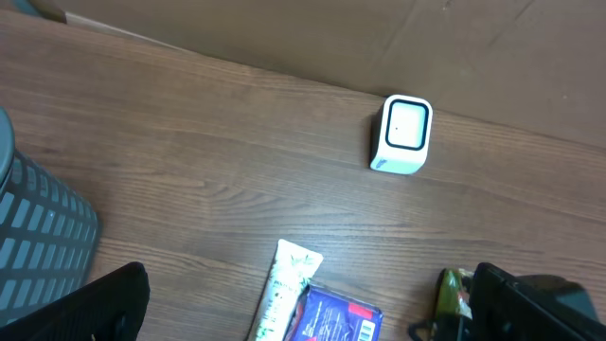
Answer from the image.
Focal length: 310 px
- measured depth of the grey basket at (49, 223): 334mm
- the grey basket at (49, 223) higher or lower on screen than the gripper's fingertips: Higher
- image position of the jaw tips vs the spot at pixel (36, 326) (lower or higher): Higher
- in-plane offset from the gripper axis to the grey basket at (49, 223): Left 279mm / down 126mm
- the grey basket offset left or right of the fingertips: Left 279mm
